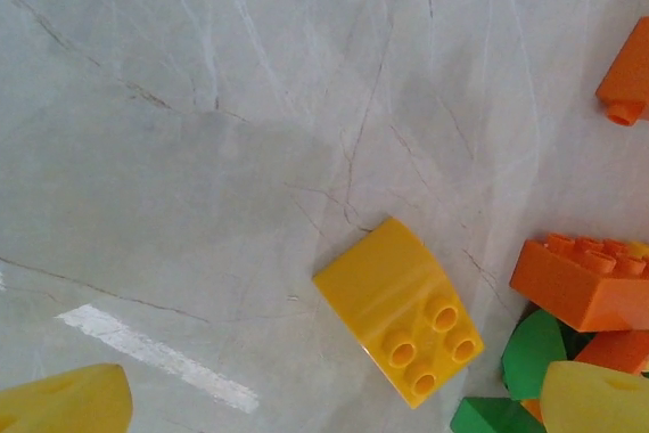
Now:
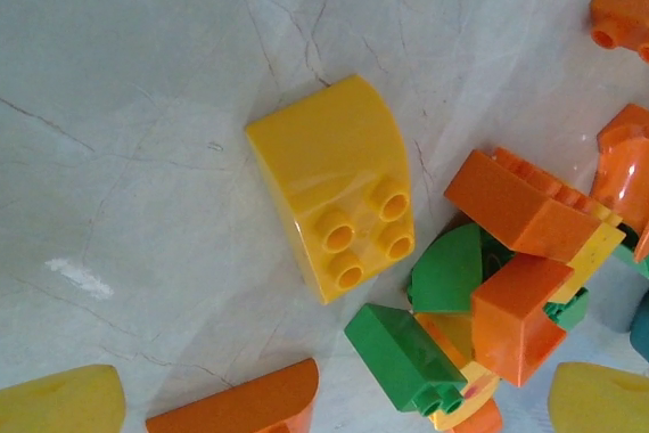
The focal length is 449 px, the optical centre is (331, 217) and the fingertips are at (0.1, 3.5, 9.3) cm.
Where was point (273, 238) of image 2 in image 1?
[357, 356]
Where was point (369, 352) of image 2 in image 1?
out of view
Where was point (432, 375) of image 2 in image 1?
out of view
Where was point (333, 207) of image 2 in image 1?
[392, 329]
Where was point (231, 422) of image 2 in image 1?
out of view
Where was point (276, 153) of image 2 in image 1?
[337, 295]
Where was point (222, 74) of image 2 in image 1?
[286, 248]
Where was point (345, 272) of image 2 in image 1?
[417, 382]
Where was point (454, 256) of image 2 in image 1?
[539, 341]
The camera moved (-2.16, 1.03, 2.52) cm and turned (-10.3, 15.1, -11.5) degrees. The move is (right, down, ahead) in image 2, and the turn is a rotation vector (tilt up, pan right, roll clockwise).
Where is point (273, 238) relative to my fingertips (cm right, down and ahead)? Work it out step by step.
In image 1: (357, 356)
Lens distortion: small
Without the rotation = (357, 356) rotated by (10.3, -15.1, 11.5) degrees = (219, 264)
Shift in x = 219 − 273 = -54 px
Pixels from centre = 219 − 331 = -112 px
Depth = (focal length × move right − pixels from centre × move ahead) ÷ shift = (449 × (-2.16) − (-112) × 2.52) ÷ (-54) = (-969.84 − (-282.24)) ÷ (-54) = -687.6 ÷ (-54) = 12.7 cm
Right of the camera = (x − centre x) × depth ÷ focal length = (273 − 331) × 12.7 ÷ 449 = -1.6 cm
Down from the camera = (y − centre y) × depth ÷ focal length = (238 − 217) × 12.7 ÷ 449 = 0.6 cm
From the fingertips = (right, down, depth) − fingertips = (-1.6, 0.6, 12.7) − (0.1, 3.5, 9.3) = (-1.7, -2.9, 3.4) cm
Between the fingers? no
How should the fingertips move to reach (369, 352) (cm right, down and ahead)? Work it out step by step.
In image 1: out of view, so can't triangulate
Estimated depth ≈ 16.6 cm
Right of the camera = (x − centre x) × depth ÷ focal length = (369 − 331) × 16.6 ÷ 449 = 1.4 cm
Down from the camera = (y − centre y) × depth ÷ focal length = (352 − 217) × 16.6 ÷ 449 = 5.0 cm
From the fingertips = (right, down, depth) − fingertips = (1.4, 5.0, 16.6) − (0.1, 3.5, 9.3) = (1.3, 1.5, 7.3) cm
Between the fingers? no
